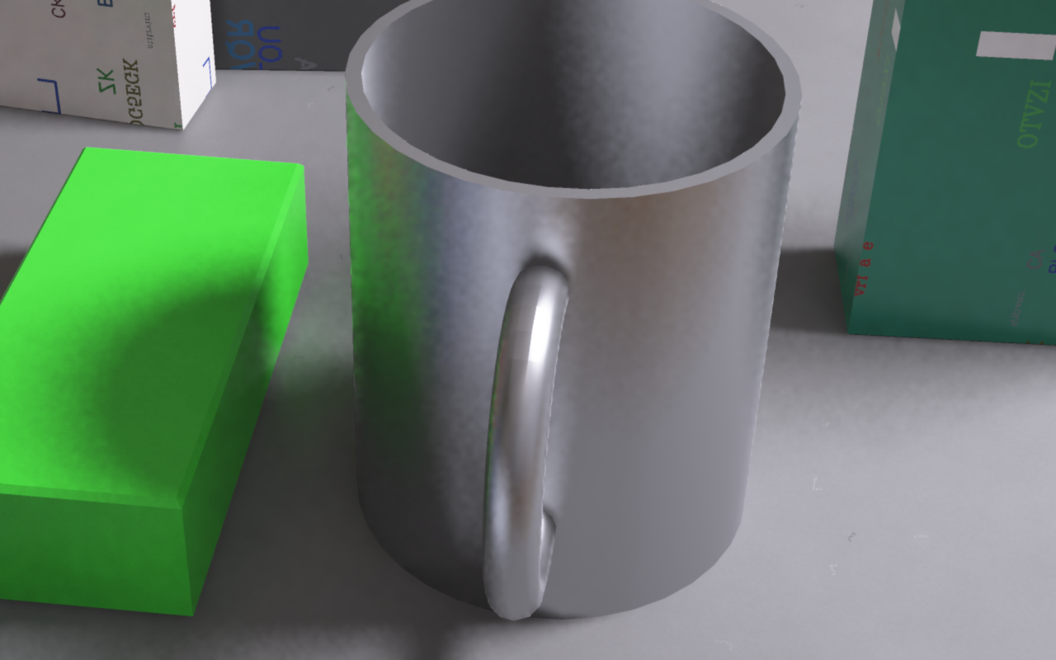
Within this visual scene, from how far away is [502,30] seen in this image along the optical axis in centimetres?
37.7

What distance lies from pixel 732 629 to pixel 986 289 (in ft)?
0.389

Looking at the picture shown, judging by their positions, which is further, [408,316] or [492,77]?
[492,77]

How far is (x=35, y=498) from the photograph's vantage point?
34.8 cm

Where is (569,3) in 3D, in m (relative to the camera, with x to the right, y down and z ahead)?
(0.008, -0.066, 0.376)

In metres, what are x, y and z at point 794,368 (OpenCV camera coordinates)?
(0.063, 0.009, 0.436)

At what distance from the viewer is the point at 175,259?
40.9cm

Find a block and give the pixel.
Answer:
(140, 372)

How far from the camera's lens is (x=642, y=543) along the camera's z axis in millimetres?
360

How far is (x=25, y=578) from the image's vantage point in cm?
36.2

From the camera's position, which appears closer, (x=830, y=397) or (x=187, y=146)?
(x=830, y=397)

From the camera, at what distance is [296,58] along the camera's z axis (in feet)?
1.764

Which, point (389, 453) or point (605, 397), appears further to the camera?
point (389, 453)

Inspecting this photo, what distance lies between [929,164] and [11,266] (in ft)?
0.733

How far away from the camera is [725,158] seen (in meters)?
0.377

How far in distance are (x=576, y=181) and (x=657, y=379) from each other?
0.079m

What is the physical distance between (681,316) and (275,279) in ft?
0.410

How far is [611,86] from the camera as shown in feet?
1.267
